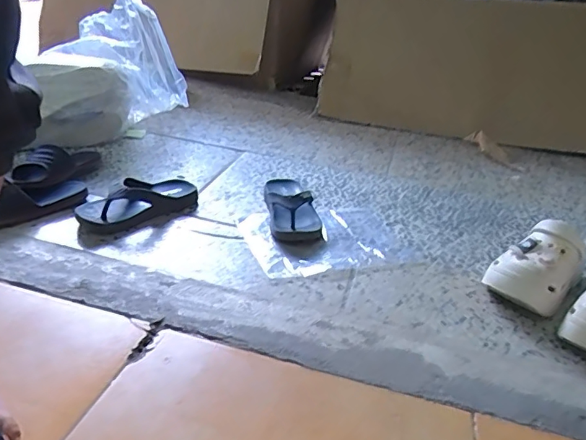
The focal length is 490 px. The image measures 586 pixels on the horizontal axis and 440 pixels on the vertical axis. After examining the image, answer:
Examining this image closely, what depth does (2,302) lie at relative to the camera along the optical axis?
0.636m

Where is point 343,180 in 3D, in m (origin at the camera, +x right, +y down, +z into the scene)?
(0.122, -0.097, 1.177)

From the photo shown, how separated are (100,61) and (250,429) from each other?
95.5 centimetres

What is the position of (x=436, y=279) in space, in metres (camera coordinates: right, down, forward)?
(0.248, 0.102, 0.844)

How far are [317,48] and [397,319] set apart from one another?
1.711m

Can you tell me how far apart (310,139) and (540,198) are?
2.097 ft

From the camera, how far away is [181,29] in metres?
1.847

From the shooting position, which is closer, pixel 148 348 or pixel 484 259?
pixel 148 348

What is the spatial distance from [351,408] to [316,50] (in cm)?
189.5

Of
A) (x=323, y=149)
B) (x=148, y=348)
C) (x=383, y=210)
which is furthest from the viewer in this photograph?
(x=323, y=149)

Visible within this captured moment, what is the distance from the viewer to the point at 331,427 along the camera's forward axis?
1.695 ft

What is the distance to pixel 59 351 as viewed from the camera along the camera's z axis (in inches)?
22.41

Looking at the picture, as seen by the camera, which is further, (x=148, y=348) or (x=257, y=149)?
(x=257, y=149)

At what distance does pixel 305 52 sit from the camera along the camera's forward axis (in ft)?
7.109

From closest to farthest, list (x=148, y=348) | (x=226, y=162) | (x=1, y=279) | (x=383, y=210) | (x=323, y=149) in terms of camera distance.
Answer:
(x=148, y=348)
(x=1, y=279)
(x=383, y=210)
(x=226, y=162)
(x=323, y=149)

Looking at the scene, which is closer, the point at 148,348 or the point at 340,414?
the point at 340,414

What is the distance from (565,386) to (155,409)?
0.522 m

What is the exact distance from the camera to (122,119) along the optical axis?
4.000 ft

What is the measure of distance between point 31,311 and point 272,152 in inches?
30.06

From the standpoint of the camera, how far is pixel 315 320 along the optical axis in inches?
27.51

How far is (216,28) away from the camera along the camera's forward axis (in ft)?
5.858

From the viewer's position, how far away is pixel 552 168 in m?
1.444

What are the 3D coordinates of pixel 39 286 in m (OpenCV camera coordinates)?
(-0.357, 0.094, 0.687)
